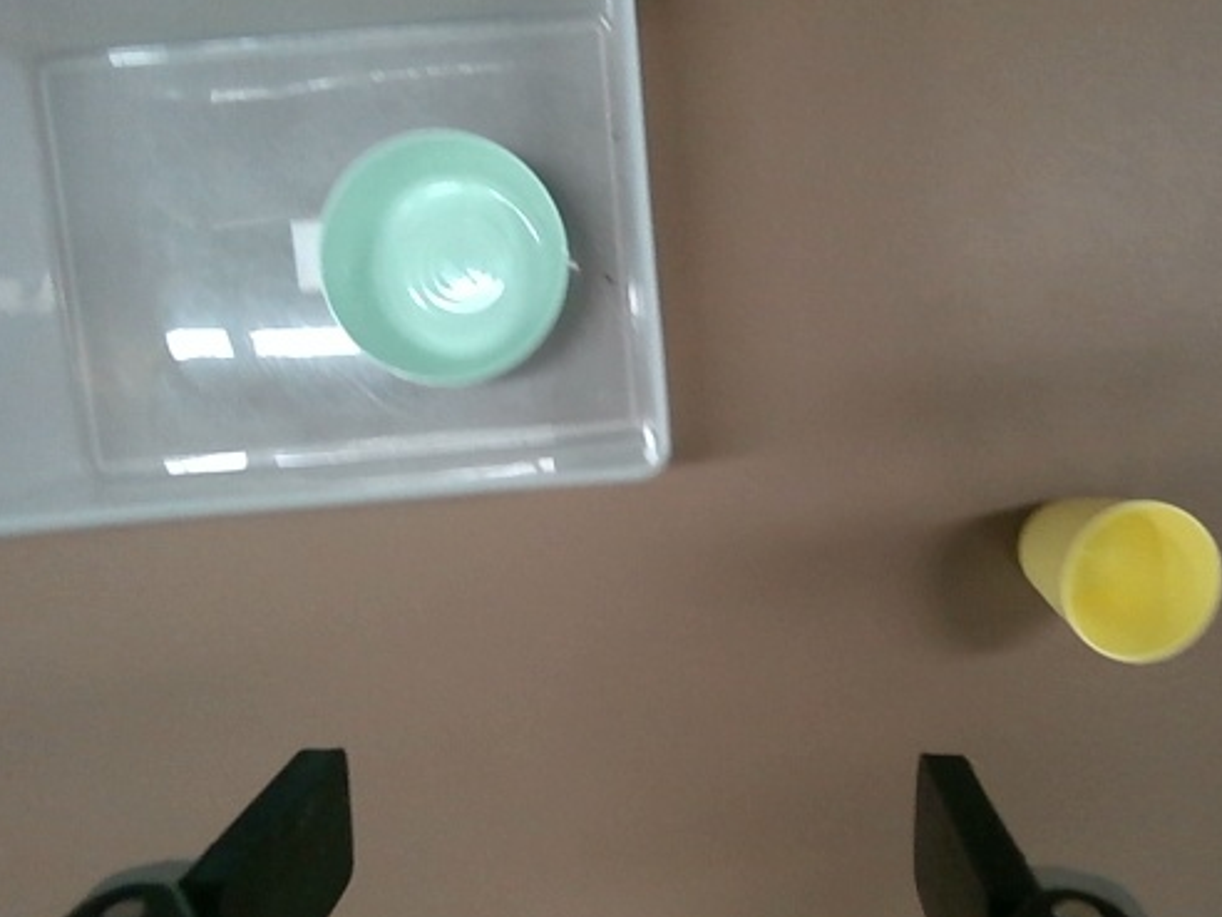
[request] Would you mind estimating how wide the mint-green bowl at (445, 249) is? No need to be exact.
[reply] Somewhere near 0.12 metres.
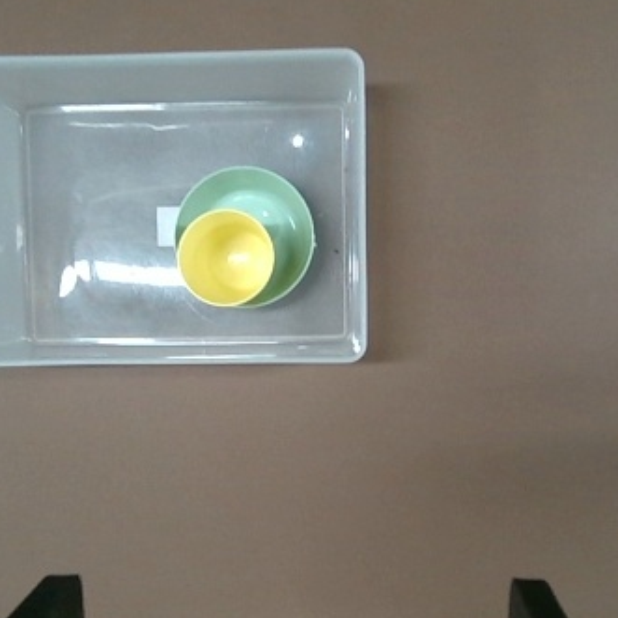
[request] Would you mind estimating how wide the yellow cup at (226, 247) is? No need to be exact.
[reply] Somewhere near 0.08 metres.
